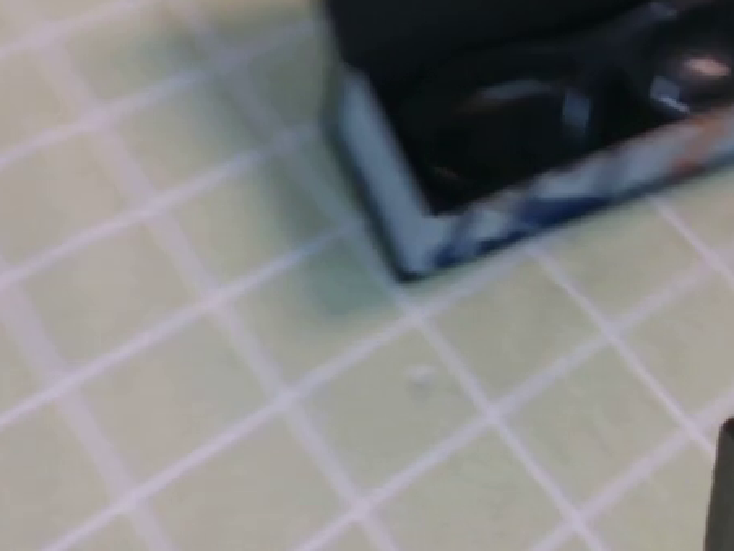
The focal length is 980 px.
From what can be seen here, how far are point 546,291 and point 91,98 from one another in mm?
169

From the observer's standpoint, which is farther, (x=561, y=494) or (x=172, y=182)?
(x=172, y=182)

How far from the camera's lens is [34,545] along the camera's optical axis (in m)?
0.27

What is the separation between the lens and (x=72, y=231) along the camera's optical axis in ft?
1.05

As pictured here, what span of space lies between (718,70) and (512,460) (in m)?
0.15

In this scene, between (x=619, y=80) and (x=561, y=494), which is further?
(x=619, y=80)

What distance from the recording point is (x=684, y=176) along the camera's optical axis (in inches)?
13.71

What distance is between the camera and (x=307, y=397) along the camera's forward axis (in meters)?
0.30

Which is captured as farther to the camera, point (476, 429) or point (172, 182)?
point (172, 182)

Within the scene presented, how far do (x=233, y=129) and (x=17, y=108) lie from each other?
0.234 feet

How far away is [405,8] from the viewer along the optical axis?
0.30m

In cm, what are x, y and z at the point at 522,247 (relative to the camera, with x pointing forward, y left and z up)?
(33.3, -5.3, 0.9)

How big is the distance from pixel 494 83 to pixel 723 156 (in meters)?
0.10

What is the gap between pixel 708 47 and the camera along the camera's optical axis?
12.96 inches

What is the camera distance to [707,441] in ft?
1.00

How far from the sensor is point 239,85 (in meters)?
0.35

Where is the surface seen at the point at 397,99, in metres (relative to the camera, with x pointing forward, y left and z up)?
(0.312, -0.010, 0.056)

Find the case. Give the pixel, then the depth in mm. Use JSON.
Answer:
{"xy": [556, 199], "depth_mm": 319}
